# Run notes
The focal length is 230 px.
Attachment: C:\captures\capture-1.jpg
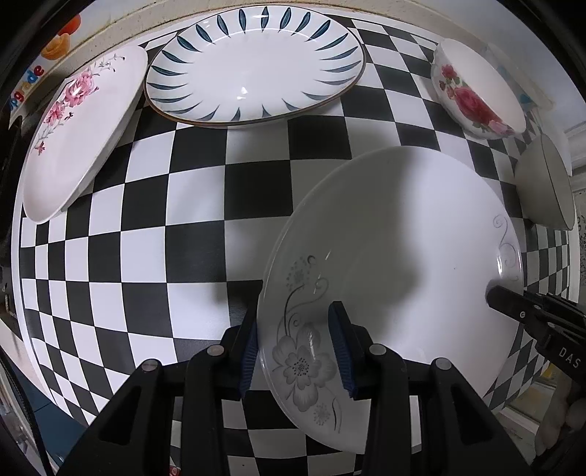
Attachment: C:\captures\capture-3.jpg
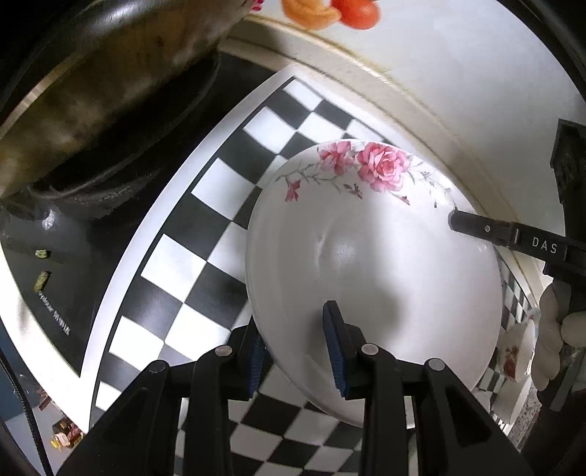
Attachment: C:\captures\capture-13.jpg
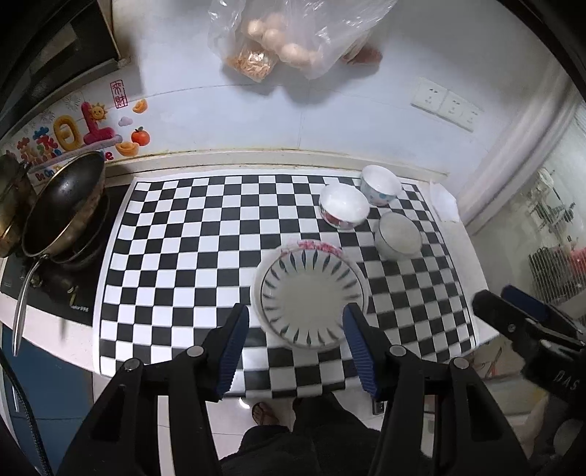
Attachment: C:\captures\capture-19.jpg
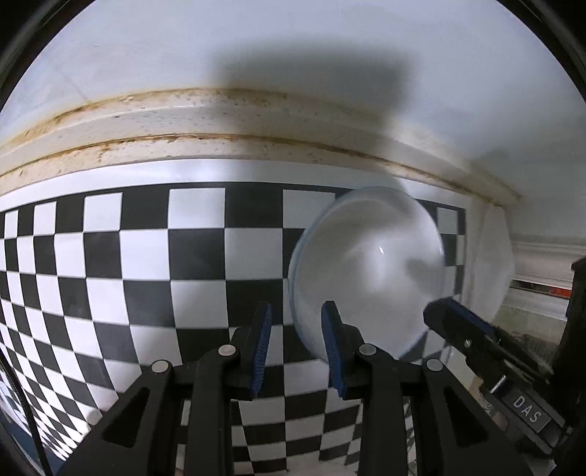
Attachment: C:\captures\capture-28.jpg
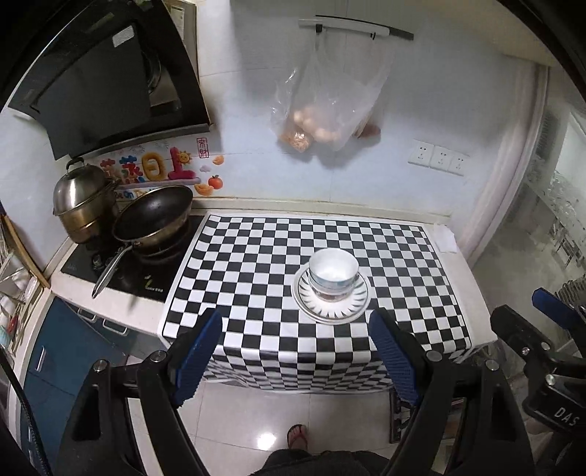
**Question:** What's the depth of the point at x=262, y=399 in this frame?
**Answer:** 102.5 cm.

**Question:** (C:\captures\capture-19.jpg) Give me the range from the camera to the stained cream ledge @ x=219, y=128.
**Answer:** 14.4 cm.

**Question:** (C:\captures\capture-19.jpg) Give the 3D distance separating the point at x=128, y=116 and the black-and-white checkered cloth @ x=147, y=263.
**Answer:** 11.2 cm.

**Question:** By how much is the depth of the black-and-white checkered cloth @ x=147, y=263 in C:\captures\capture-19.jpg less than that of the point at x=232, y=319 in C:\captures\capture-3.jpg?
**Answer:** 2.5 cm.

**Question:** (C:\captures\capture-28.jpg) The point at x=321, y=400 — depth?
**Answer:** 102.4 cm.

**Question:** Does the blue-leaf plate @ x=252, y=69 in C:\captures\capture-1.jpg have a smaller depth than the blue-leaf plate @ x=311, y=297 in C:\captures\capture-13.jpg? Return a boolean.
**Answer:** True

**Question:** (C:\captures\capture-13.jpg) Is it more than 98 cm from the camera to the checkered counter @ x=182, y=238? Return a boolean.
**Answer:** False

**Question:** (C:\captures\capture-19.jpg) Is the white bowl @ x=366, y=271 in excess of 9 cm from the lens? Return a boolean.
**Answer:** True

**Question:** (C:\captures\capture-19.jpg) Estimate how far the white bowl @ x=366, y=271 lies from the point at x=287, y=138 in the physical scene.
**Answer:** 12.3 cm.

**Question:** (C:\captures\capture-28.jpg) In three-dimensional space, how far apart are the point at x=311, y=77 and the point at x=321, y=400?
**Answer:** 141.4 cm.

